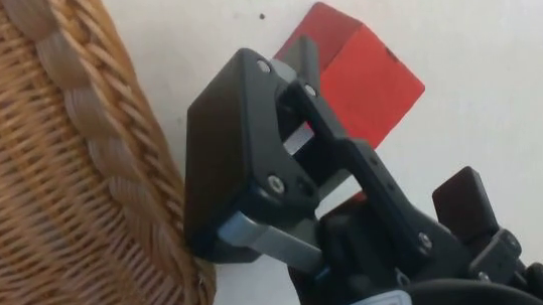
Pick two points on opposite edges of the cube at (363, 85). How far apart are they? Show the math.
Physical size ≈ 6.7 cm
Edge pixels: (300, 22), (399, 121)
Size in pixels = sqrt((399 - 300)^2 + (121 - 22)^2) = 140 px
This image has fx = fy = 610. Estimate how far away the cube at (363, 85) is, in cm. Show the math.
Distance from the camera = focal length * physical size / size in pixels = 610 * 6.7 / 140 = 29.2 cm
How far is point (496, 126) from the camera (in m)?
0.372
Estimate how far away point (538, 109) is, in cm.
37.8
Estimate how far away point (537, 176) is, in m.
0.404
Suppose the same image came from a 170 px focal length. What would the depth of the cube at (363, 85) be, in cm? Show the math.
Distance from the camera = focal length * physical size / size in pixels = 170 * 6.7 / 140 = 8.1 cm
